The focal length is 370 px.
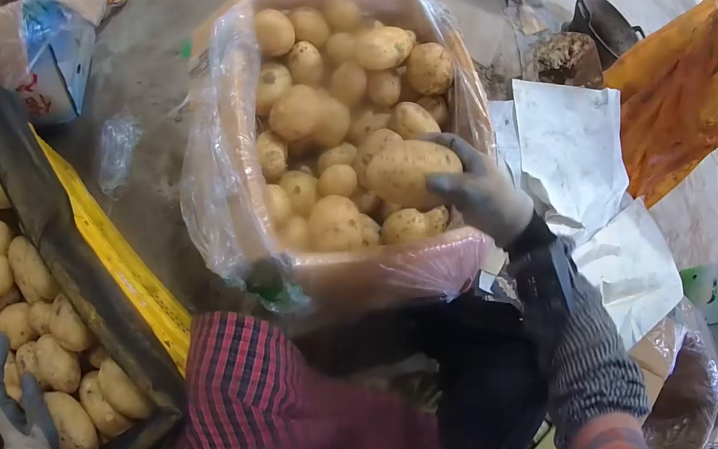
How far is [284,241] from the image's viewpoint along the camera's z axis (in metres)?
0.554

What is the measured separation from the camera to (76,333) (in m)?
0.324

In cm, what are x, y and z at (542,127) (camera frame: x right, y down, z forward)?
(42.2, -20.9, 75.7)

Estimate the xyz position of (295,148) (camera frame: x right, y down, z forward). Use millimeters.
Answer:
(-111, -131, 636)

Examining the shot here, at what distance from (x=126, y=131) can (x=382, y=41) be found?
2.009 feet

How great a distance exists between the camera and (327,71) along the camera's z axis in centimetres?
62.5

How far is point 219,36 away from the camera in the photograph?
45.9 cm

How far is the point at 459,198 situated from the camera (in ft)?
1.192

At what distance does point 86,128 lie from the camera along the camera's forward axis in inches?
28.15

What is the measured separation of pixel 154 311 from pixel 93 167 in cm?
48.5

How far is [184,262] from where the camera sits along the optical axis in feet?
2.481

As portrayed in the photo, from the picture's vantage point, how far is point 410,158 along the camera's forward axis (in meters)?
0.359

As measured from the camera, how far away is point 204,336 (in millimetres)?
357

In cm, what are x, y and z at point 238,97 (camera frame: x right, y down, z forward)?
(-16.0, -16.6, 45.7)

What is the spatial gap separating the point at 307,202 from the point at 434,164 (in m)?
0.276

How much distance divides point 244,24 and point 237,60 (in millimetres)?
72
